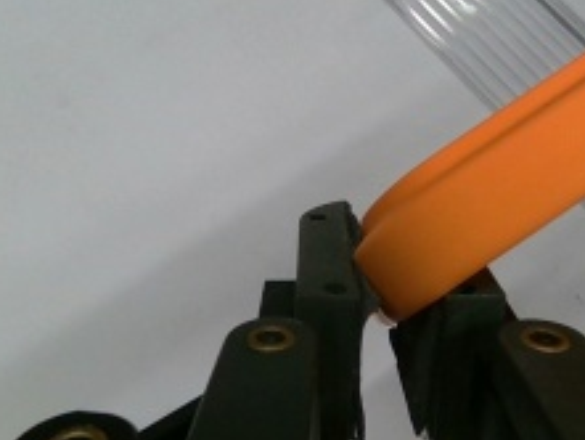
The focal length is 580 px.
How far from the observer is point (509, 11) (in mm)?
343

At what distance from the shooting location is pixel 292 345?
2.94 inches

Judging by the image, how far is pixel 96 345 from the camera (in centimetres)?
25.3

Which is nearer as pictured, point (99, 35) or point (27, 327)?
point (27, 327)

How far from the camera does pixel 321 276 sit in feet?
0.289

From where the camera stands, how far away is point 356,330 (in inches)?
3.16

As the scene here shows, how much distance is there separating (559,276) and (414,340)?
22.2cm

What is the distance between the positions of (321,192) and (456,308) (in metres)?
0.209

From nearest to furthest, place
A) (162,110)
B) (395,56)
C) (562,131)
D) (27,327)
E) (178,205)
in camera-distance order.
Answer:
(562,131), (27,327), (178,205), (162,110), (395,56)

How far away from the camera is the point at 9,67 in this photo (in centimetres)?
30.5

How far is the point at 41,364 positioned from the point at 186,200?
9.7 centimetres

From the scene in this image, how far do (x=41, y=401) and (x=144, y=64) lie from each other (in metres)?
0.173

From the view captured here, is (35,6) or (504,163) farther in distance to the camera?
(35,6)

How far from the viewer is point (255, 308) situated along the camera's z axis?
0.867 ft

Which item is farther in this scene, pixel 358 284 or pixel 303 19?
pixel 303 19

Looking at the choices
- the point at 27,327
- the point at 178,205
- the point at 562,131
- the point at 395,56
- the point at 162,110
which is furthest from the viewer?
the point at 395,56

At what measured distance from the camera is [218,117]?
30.2cm

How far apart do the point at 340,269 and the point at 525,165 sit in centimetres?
3.2

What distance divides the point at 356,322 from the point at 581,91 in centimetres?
4.7

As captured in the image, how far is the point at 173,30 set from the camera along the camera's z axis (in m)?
0.321

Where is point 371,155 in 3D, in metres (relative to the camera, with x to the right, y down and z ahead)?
(0.042, -0.034, 0.300)

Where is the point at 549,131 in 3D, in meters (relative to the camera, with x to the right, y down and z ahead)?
(0.038, -0.013, 0.083)

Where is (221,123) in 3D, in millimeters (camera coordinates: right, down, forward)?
(-36, -49, 301)
